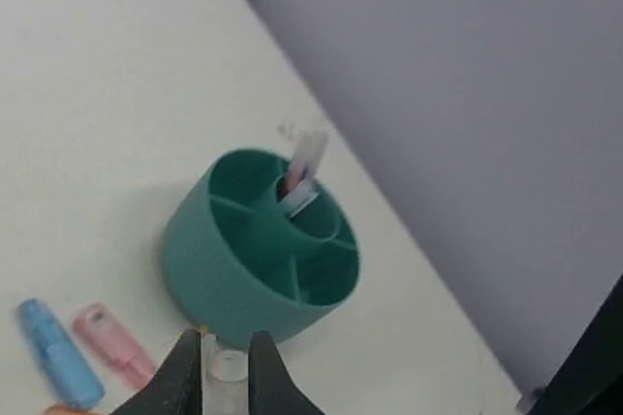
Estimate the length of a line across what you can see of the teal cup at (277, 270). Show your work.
True size: about 13.9 cm
Edges: (187, 194), (328, 313)
Size in the image = sqrt((328 - 187)^2 + (313 - 194)^2) = 185 px
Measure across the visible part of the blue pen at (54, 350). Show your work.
True size: about 8.5 cm
Edges: (23, 302), (91, 407)
Size in the image = sqrt((91 - 23)^2 + (407 - 302)^2) = 125 px
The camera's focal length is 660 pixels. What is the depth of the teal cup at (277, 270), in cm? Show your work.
Depth = focal length * true size / size in the image = 660 * 13.9 / 185 = 49.6 cm
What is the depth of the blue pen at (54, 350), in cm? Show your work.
Depth = focal length * true size / size in the image = 660 * 8.5 / 125 = 44.9 cm
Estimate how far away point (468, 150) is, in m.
0.78
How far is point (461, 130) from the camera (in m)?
0.78
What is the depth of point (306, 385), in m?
0.57
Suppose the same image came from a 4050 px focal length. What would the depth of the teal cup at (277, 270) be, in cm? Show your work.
Depth = focal length * true size / size in the image = 4050 * 13.9 / 185 = 304.3 cm
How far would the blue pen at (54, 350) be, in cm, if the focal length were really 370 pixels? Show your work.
Depth = focal length * true size / size in the image = 370 * 8.5 / 125 = 25.2 cm
